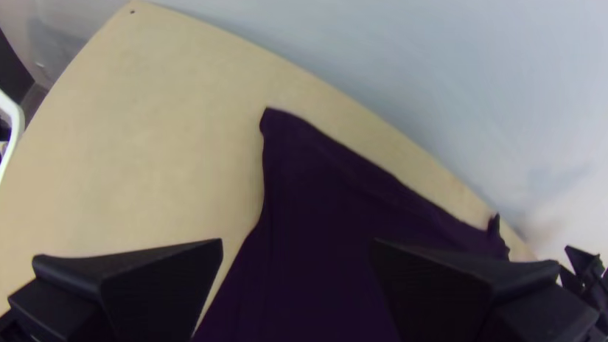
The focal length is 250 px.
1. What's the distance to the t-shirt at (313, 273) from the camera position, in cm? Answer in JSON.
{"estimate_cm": 24.4}
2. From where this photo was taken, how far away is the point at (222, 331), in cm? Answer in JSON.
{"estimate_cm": 19.0}
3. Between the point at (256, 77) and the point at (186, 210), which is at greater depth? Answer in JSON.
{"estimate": "point at (256, 77)"}
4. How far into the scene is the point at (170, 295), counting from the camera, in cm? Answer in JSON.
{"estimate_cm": 6.3}
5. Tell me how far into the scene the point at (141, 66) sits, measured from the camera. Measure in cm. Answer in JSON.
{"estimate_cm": 23.2}
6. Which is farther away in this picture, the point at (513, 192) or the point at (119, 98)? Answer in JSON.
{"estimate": "point at (513, 192)"}
